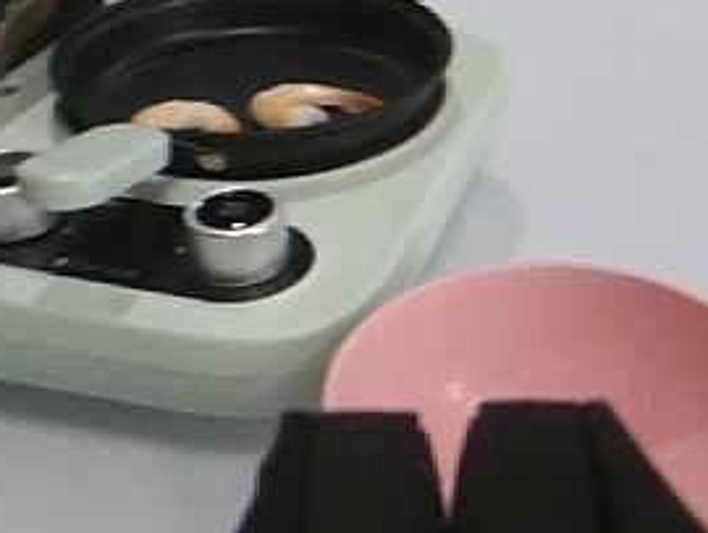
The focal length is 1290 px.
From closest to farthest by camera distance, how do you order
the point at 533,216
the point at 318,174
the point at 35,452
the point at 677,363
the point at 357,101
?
1. the point at 677,363
2. the point at 35,452
3. the point at 318,174
4. the point at 357,101
5. the point at 533,216

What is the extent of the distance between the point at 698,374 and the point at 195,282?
0.158 meters

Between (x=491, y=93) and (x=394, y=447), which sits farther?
(x=491, y=93)

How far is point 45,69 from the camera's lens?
555mm

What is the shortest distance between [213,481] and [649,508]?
0.342 meters

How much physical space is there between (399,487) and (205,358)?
0.985ft

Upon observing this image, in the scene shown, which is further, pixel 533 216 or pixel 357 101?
pixel 533 216

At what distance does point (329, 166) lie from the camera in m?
0.472

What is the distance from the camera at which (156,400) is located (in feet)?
1.374

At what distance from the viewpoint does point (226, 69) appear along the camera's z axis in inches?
22.09

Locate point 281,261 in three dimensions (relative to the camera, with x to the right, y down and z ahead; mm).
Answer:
(-23, -2, 416)

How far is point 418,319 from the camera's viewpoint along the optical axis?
0.398 meters

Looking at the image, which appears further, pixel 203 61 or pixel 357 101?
pixel 203 61

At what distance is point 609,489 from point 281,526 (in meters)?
0.024

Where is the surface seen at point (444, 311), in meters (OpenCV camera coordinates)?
(0.028, 0.014, 0.402)

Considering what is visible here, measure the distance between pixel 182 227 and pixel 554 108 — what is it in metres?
0.268

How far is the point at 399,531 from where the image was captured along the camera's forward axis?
94 millimetres

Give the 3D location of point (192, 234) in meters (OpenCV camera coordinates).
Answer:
(-0.051, -0.010, 0.411)

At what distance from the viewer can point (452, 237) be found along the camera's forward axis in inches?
21.43

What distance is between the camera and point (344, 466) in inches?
4.05

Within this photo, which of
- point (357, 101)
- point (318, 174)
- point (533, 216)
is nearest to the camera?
point (318, 174)

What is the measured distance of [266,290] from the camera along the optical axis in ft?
1.342

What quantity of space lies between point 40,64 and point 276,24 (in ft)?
0.348
